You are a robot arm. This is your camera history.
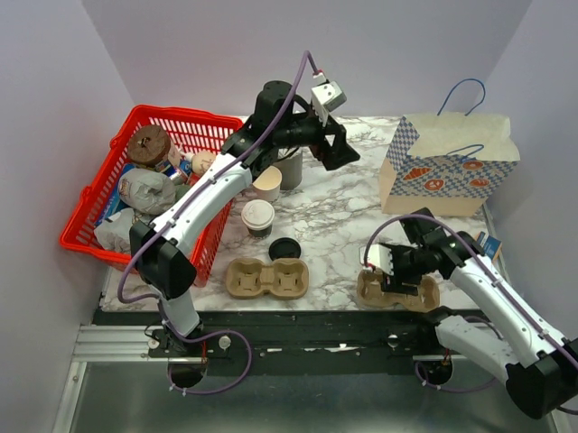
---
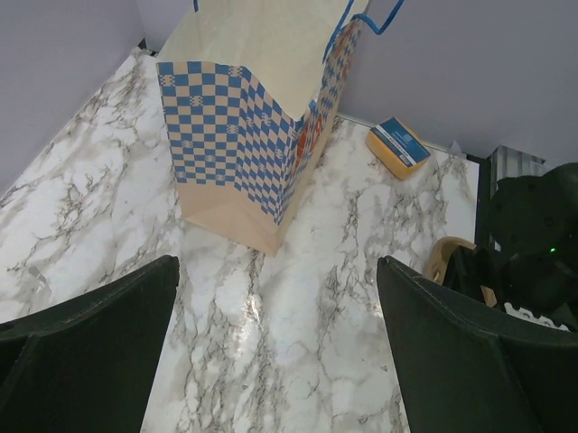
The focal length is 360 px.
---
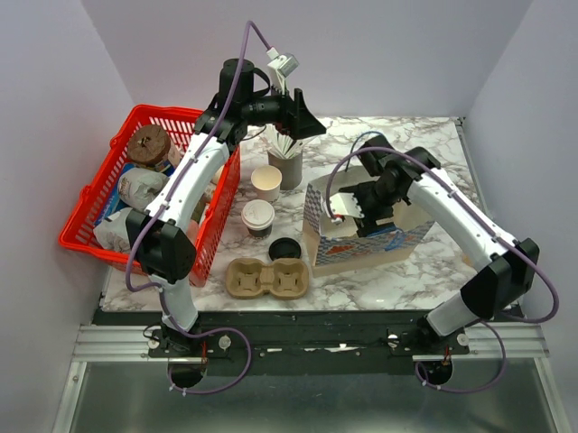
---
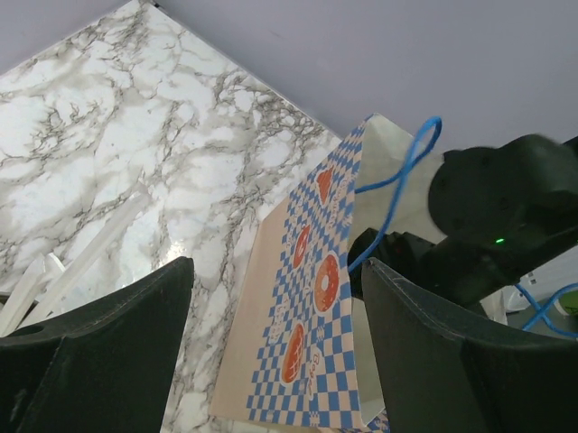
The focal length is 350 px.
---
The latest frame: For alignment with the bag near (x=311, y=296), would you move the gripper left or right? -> Right.
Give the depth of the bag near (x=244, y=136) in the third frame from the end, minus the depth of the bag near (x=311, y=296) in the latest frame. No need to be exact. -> 3 in.
